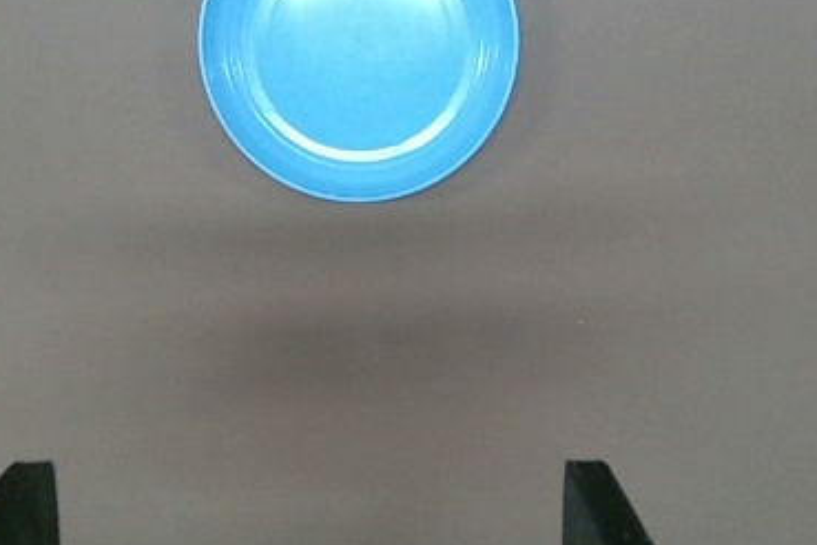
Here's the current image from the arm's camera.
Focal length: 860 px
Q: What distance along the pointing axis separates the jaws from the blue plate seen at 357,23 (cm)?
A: Around 39.0 cm
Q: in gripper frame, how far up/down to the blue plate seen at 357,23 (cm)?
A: Up 11.2 cm
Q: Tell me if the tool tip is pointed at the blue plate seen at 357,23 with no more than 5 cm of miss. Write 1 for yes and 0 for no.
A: 0
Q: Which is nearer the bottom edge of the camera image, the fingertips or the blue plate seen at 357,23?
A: The fingertips
